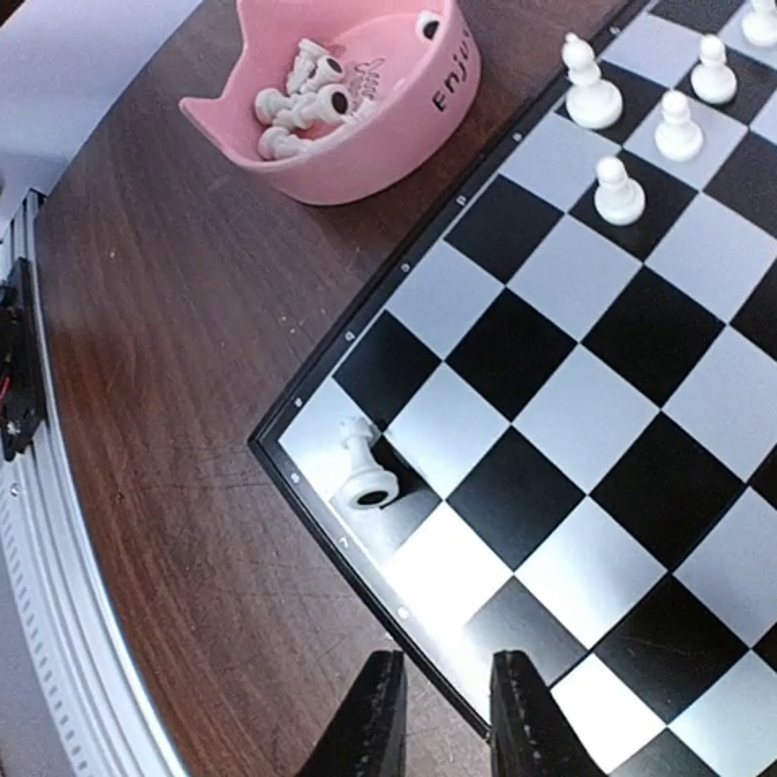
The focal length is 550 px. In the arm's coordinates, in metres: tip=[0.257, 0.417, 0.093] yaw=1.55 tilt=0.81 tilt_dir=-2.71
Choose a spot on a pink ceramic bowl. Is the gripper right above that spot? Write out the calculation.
Pink ceramic bowl: pixel (421, 81)
Going straight down, the gripper lands at: (540, 629)
Gap right in the image ≈ -0.022 m
Gap up in the image ≈ 0.190 m
Image right, in the arm's axes = (cos(yaw), sin(yaw)) = (cos(1.55), sin(1.55)) = (0.021, 1.000)
Image up, in the arm's axes = (-sin(yaw), cos(yaw)) = (-1.000, 0.021)
Move = gap right × image right + gap up × image up = -0.022 × (0.021, 1.000) + 0.190 × (-1.000, 0.021) = (-0.190, -0.018) m
New position = tip + move = (0.257, 0.417) + (-0.190, -0.018) = (0.067, 0.399) m
Length of the move = √((-0.190)² + (-0.018)²) = 0.191 m
Lined up (within 0.02 m)? 0.191 ≥ 0.02, so no
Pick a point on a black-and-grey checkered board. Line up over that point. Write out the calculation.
Black-and-grey checkered board: pixel (669, 424)
Going straight down, the gripper lands at: (540, 629)
Gap right in the image ≈ 0.041 m
Gap up in the image ≈ 0.055 m
Image right, in the arm's axes = (cos(yaw), sin(yaw)) = (cos(1.55), sin(1.55)) = (0.021, 1.000)
Image up, in the arm's axes = (-sin(yaw), cos(yaw)) = (-1.000, 0.021)
Move = gap right × image right + gap up × image up = 0.041 × (0.021, 1.000) + 0.055 × (-1.000, 0.021) = (-0.054, 0.042) m
New position = tip + move = (0.257, 0.417) + (-0.054, 0.042) = (0.203, 0.459) m
Length of the move = √((-0.054)² + 0.042²) = 0.068 m
Lined up before the move (within 0.02 m)? 0.068 ≥ 0.02, so no
